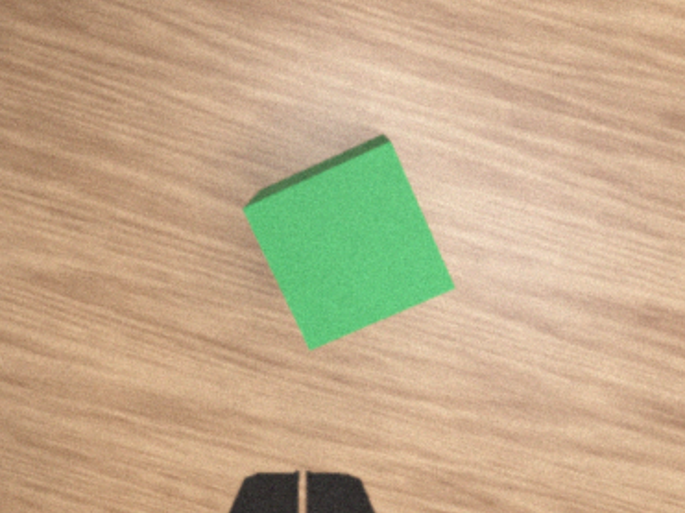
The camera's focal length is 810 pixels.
Which is the far one, the block at (348, 242) or the spot at pixel (571, 408)?
the spot at pixel (571, 408)
What is the direct line distance between the spot at pixel (372, 379) and the block at (348, 242)?
61 millimetres
Taking depth into account, what's the distance between the spot at pixel (506, 165) and the spot at pixel (128, 497)?
149 millimetres
camera to the spot at pixel (506, 165) distance pls
224 millimetres
